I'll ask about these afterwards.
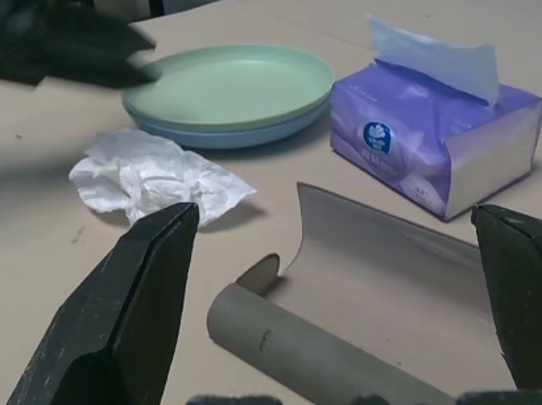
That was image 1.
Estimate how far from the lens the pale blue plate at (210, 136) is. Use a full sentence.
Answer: Along the camera's viewing axis, the pale blue plate at (210, 136) is 388 millimetres out.
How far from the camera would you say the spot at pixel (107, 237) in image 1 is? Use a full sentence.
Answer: The depth of the spot at pixel (107, 237) in image 1 is 329 millimetres.
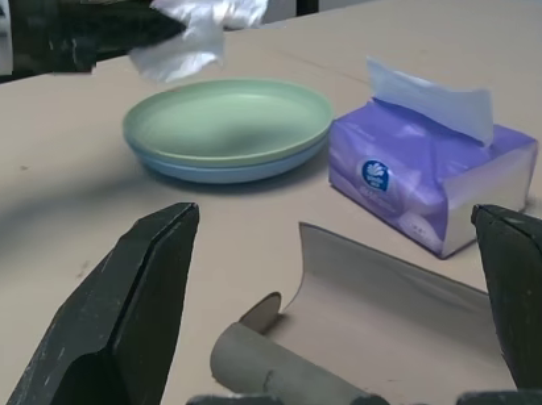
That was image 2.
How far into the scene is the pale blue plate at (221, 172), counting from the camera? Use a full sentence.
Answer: Measured from the camera, the pale blue plate at (221, 172) is 400 millimetres away.
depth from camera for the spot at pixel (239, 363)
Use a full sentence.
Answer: Seen from the camera, the spot at pixel (239, 363) lies at a depth of 250 millimetres.
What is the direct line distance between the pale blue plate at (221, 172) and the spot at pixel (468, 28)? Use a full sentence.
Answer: As the crow flies, the pale blue plate at (221, 172) to the spot at pixel (468, 28) is 627 millimetres.
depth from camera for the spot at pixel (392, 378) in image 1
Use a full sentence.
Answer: Seen from the camera, the spot at pixel (392, 378) in image 1 lies at a depth of 213 millimetres.
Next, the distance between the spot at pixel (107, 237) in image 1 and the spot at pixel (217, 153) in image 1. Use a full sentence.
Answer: The Euclidean distance from the spot at pixel (107, 237) in image 1 to the spot at pixel (217, 153) in image 1 measures 120 millimetres.
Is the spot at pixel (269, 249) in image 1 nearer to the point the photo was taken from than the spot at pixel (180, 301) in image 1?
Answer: nope
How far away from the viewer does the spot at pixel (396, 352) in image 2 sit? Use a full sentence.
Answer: In camera coordinates, the spot at pixel (396, 352) in image 2 has a depth of 276 millimetres.
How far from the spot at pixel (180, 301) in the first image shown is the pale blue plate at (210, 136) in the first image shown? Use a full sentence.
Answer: The spot at pixel (180, 301) in the first image shown lies at a distance from the pale blue plate at (210, 136) in the first image shown of about 288 millimetres.
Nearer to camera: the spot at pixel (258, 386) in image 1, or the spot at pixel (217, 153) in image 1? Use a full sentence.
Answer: Checking the spot at pixel (258, 386) in image 1 against the spot at pixel (217, 153) in image 1, the one with less depth is the spot at pixel (258, 386) in image 1.
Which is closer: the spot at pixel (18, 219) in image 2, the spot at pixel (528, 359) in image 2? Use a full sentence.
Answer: Between the spot at pixel (18, 219) in image 2 and the spot at pixel (528, 359) in image 2, the one closer to the camera is the spot at pixel (528, 359) in image 2.
